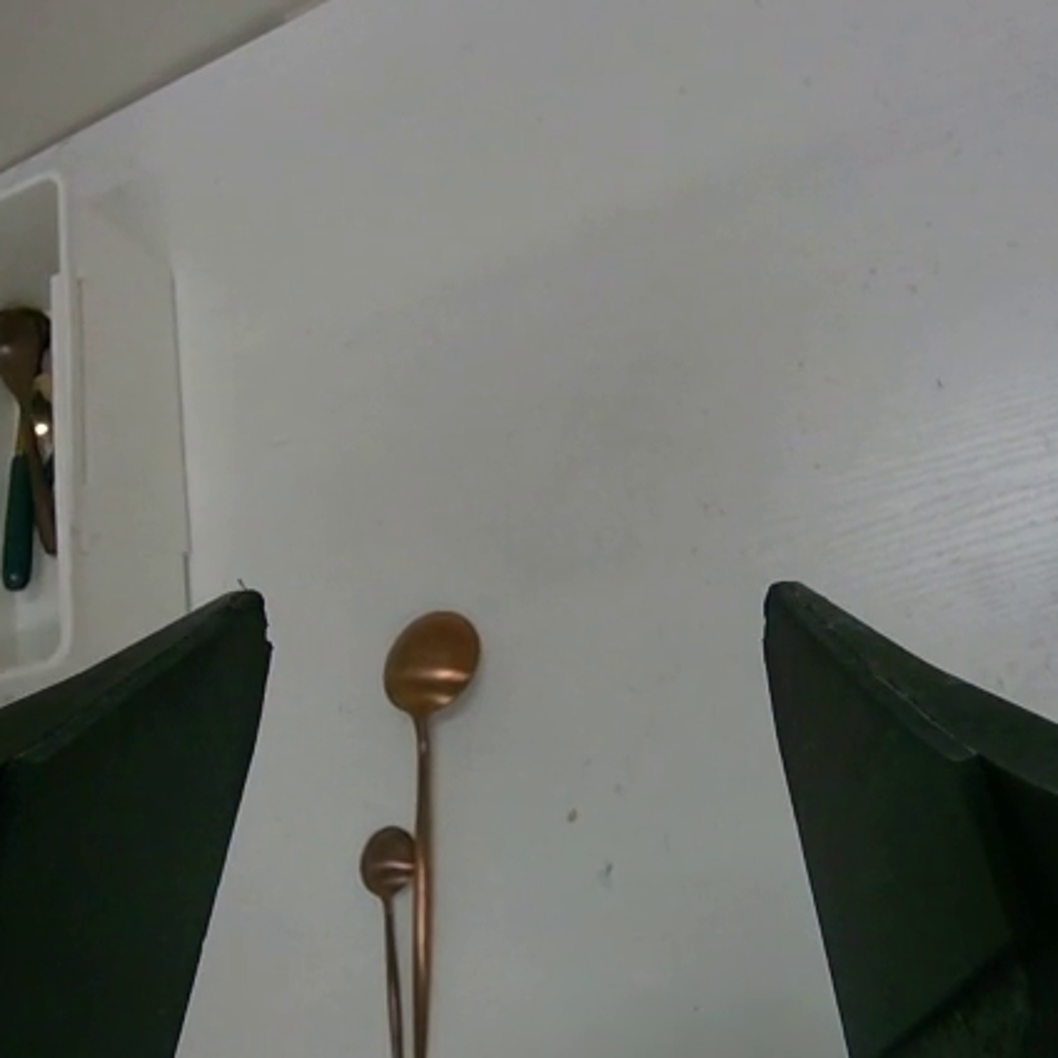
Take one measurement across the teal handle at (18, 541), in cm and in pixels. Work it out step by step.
Actual span ≈ 7.6 cm
Opposite edges: (15, 590), (25, 461)
Apparent span = √((25 - 15)² + (590 - 461)²) = 129 px
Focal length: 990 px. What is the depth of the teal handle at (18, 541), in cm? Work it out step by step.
Depth = focal length × actual span / apparent span = 990 × 7.6 / 129 = 58.3 cm
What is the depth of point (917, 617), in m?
0.390
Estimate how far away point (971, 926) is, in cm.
7.6
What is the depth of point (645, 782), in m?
0.418
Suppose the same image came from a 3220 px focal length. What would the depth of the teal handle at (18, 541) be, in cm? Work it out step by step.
Depth = focal length × actual span / apparent span = 3220 × 7.6 / 129 = 189.7 cm
